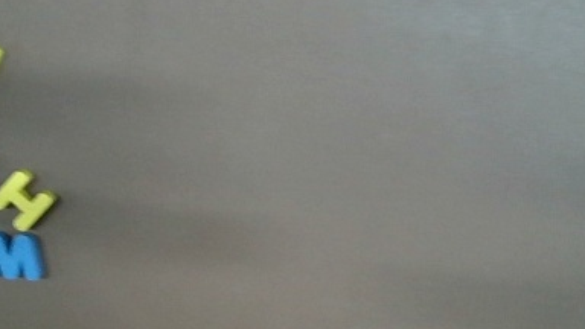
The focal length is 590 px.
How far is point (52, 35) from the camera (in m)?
0.359
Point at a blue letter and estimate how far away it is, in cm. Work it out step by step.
Location: (14, 256)
Opposite edges: (12, 278), (15, 237)
Span in pixels = √((15 - 12)² + (278 - 237)²) = 41 px
True span ≈ 2.8 cm
Depth = focal length × true span / span in pixels = 590 × 2.8 / 41 = 40.3 cm
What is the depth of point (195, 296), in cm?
39.0
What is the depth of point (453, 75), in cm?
35.5
